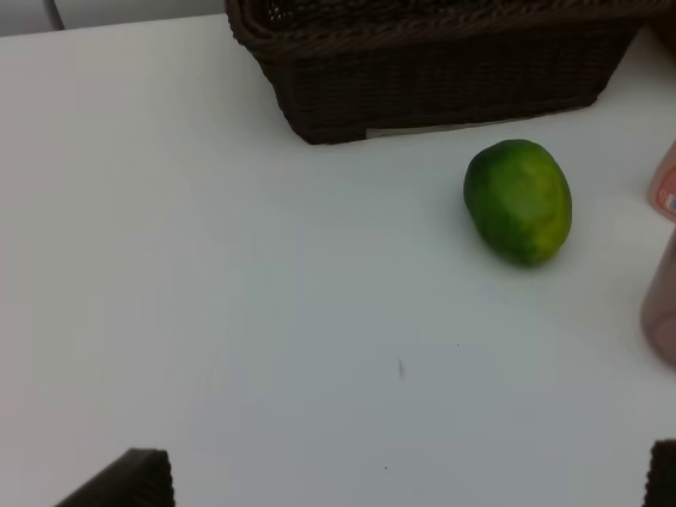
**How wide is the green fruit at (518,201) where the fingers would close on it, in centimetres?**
about 6.2 cm

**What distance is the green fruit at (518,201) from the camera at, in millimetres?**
about 439 mm

